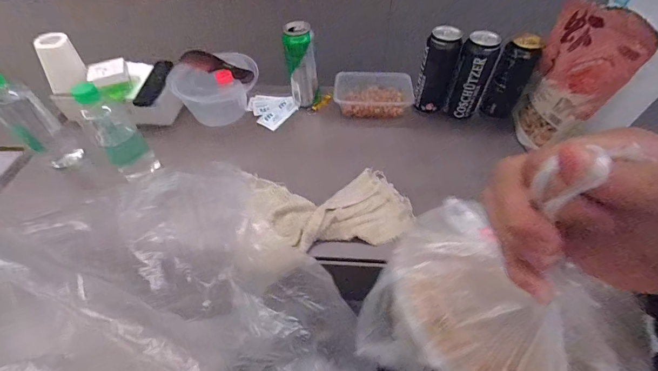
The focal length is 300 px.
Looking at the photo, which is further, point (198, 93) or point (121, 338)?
point (198, 93)

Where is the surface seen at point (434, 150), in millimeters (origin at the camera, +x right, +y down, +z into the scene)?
(245, -81, 704)

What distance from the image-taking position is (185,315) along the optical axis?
284 millimetres

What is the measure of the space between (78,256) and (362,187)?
39.7cm

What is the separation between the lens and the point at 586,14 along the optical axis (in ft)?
1.574

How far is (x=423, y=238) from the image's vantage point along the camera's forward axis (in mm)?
250

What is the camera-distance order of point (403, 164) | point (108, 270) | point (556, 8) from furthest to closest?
point (403, 164), point (556, 8), point (108, 270)

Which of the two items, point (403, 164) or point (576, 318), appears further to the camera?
point (403, 164)

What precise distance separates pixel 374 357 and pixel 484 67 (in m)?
0.535

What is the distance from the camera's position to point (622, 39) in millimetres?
430

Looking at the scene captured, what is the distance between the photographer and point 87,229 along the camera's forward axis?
0.958ft

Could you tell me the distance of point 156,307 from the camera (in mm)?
276

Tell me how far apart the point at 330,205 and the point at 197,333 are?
284 millimetres

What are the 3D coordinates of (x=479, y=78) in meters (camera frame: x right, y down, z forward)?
(0.283, -0.200, 0.568)

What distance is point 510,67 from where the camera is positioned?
0.581 metres

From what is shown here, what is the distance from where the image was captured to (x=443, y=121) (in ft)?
2.187

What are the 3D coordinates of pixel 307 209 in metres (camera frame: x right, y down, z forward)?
(-0.038, 0.041, 0.522)

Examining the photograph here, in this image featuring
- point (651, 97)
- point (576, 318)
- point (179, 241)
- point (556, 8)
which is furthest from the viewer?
point (556, 8)

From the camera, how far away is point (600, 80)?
0.466 meters

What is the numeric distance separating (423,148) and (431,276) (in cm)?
53.5

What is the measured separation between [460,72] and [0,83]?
78.8cm

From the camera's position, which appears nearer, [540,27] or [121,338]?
[121,338]

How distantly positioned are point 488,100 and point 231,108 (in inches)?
21.63
